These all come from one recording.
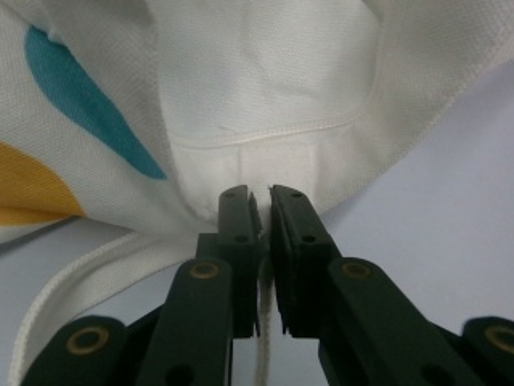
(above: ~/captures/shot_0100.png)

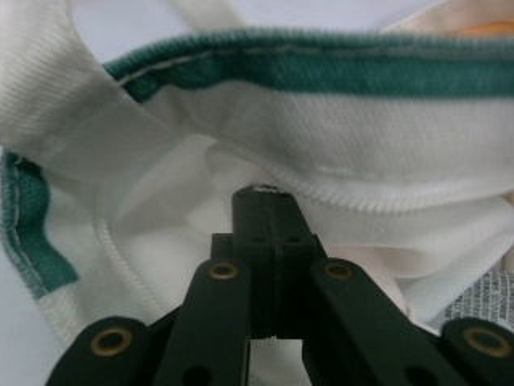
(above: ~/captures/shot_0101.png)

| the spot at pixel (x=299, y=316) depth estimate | 7.9cm |
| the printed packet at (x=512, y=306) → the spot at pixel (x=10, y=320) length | 19.3cm |
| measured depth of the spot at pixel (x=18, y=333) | 13.1cm |
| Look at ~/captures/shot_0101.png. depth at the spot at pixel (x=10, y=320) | 13.2cm |
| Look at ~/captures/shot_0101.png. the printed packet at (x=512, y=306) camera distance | 13.5cm |
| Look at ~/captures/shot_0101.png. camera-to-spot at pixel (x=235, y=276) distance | 6.9cm |
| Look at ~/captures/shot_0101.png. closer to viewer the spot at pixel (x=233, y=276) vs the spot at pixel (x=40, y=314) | the spot at pixel (x=233, y=276) |
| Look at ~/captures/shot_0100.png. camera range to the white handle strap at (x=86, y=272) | 9.9cm |
